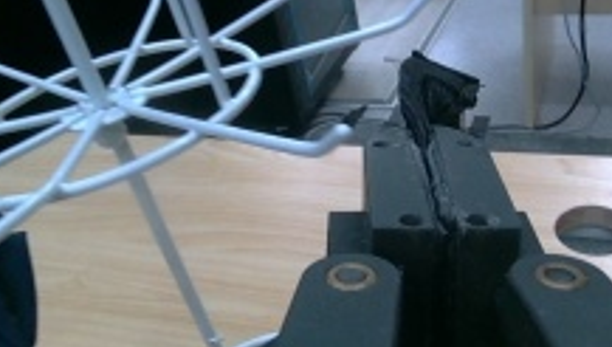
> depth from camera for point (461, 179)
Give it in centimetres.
8.9 cm
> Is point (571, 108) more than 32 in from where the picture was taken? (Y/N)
Y
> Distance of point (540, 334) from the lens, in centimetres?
6.2 cm
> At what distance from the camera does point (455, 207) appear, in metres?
0.083 m
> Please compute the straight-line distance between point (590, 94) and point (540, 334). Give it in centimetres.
179.4 cm
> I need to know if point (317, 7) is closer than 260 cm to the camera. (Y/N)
Y
